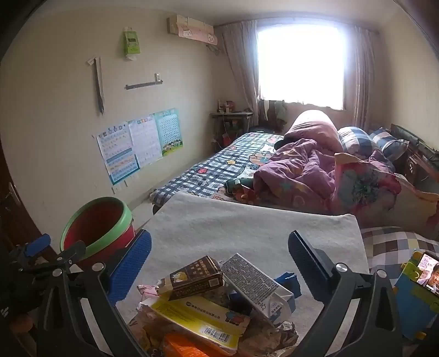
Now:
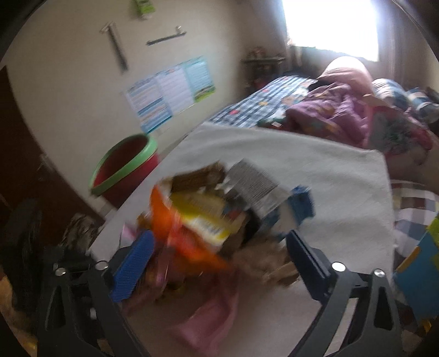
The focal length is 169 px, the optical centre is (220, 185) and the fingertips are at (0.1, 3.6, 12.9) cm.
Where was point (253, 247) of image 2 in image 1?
[253, 336]
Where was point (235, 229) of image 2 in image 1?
[242, 331]
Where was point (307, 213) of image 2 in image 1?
[297, 295]
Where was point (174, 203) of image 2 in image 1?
[174, 311]
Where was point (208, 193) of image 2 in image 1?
[206, 294]
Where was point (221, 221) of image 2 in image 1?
[227, 325]
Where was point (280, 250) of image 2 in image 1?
[275, 331]
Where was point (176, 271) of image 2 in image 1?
out of view
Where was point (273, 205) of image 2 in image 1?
[276, 307]
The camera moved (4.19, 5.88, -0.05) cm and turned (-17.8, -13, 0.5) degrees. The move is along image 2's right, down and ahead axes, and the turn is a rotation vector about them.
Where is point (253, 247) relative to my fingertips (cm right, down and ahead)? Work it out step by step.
In image 1: (253, 336)
Lens distortion: too large to triangulate
Depth by eye ≈ 16.4 cm
Right of the camera ≈ 3.4 cm
Down from the camera ≈ 6.4 cm
Offset = (right, down, depth) - fingertips = (3.4, 6.4, 16.4) - (0.1, 3.6, 12.9) = (3.3, 2.8, 3.5) cm
Would closing now pinch that exact spot? no
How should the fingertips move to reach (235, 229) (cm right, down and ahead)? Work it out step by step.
In image 1: (242, 331)
Lens distortion: too large to triangulate
Depth by eye ≈ 14.3 cm
Right of the camera = (x - centre x) * depth / focal length = (235 - 220) * 14.3 / 169 = 1.3 cm
Down from the camera = (y - centre y) * depth / focal length = (229 - 185) * 14.3 / 169 = 3.7 cm
Offset = (right, down, depth) - fingertips = (1.3, 3.7, 14.3) - (0.1, 3.6, 12.9) = (1.2, 0.1, 1.4) cm
Would closing now pinch that exact spot? maybe
